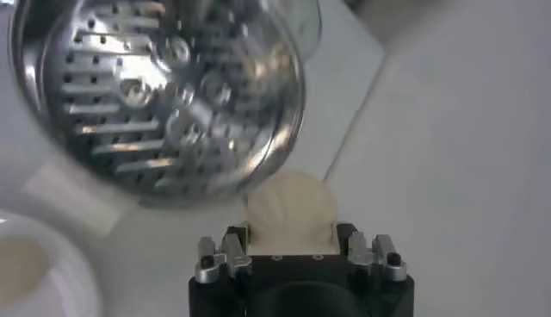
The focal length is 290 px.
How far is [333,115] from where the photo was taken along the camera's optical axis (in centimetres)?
64.2

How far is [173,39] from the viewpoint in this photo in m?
0.37

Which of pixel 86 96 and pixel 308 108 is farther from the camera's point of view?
pixel 308 108

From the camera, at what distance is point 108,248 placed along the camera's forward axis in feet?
1.39

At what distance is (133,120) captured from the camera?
331 mm

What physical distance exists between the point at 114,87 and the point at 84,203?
14.0 cm

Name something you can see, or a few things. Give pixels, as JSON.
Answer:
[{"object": "bun", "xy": [291, 209]}]

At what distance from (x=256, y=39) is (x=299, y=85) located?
108 millimetres

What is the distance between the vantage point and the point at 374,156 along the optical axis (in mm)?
533

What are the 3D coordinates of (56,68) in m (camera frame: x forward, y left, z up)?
(0.299, 0.235, 0.098)

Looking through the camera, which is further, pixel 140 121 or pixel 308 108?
pixel 308 108

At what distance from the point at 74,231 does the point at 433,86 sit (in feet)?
2.14

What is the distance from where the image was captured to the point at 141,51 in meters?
0.35

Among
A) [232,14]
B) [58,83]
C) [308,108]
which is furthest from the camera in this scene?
[308,108]

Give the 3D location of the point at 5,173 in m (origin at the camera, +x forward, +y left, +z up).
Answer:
(0.382, 0.368, -0.016)

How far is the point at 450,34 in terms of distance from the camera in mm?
628

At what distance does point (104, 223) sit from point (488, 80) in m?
0.56

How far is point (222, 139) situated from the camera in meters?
0.38
